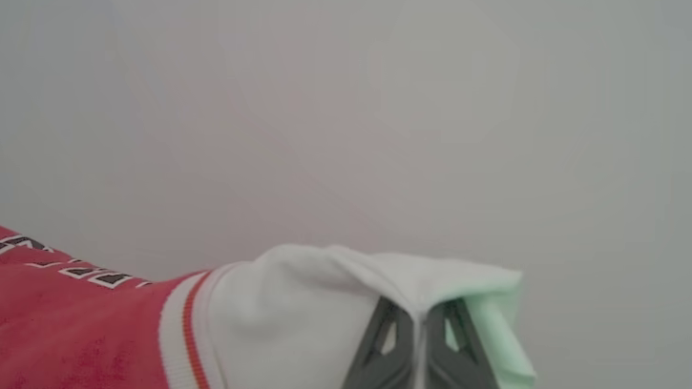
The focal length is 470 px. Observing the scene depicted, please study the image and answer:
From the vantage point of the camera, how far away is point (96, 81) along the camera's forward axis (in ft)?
1.212

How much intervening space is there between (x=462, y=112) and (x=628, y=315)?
0.172 meters

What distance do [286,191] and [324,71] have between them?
0.317 ft

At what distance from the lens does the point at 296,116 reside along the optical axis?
30.9cm

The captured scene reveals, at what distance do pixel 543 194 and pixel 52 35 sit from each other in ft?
1.150

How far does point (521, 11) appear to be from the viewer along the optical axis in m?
0.242

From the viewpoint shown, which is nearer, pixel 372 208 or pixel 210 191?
pixel 372 208

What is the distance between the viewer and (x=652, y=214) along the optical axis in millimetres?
254

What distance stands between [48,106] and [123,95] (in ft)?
0.281

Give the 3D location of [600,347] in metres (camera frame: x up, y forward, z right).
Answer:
(-0.106, 0.304, 0.175)

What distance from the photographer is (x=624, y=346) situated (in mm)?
298

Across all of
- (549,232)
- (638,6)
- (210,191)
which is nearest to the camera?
(638,6)

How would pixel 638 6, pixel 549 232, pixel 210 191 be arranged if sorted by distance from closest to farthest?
pixel 638 6 < pixel 549 232 < pixel 210 191

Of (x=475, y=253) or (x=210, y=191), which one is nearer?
(x=475, y=253)

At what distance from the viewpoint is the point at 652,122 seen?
0.238 m

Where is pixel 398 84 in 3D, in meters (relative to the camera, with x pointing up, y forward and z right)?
(0.063, 0.274, 0.031)

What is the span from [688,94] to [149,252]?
0.405 meters

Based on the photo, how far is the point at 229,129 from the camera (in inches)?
13.30

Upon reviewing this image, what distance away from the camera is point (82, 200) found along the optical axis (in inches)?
17.06

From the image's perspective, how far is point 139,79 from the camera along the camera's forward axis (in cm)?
34.9

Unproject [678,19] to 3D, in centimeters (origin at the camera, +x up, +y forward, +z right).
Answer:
(8.9, 22.0, 16.7)

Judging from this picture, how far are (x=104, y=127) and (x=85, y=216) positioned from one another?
9.0cm
